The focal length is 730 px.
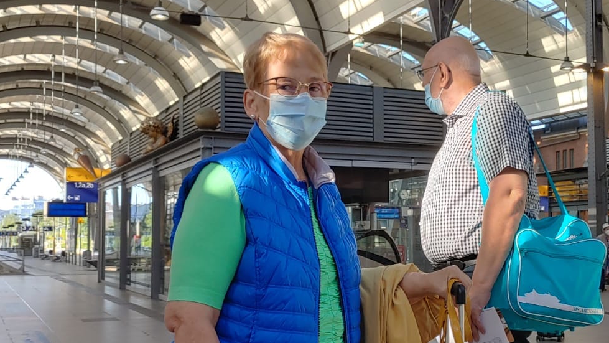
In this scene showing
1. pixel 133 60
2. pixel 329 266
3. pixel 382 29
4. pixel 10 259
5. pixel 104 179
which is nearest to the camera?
pixel 329 266

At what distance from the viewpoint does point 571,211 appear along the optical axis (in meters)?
26.4

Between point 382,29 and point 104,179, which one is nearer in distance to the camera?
point 104,179

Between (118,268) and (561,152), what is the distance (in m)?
21.2

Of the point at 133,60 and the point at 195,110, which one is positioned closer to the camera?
the point at 195,110

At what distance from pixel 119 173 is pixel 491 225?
18.4 metres

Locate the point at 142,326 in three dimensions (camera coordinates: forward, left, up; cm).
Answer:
(1075, 233, -224)

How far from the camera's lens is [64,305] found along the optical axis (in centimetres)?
1444

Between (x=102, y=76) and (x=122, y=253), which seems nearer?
(x=122, y=253)

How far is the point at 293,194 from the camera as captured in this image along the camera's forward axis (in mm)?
1652

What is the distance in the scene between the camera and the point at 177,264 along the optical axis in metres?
1.50

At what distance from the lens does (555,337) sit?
29.3 ft

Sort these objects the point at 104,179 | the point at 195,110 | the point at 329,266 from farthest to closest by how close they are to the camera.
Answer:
the point at 104,179 > the point at 195,110 > the point at 329,266

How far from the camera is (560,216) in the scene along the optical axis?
2206 mm

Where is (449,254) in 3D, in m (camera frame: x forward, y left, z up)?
(2.36, -0.47, -0.27)

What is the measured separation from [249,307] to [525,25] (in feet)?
83.9

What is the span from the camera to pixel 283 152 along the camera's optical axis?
180cm

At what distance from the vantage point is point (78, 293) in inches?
706

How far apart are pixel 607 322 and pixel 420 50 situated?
18.4 metres

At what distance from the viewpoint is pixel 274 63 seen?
1767mm

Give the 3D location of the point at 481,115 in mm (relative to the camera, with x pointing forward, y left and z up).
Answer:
(2291, -561, 179)

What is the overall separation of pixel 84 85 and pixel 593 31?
31900 mm

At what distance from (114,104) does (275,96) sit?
44393mm
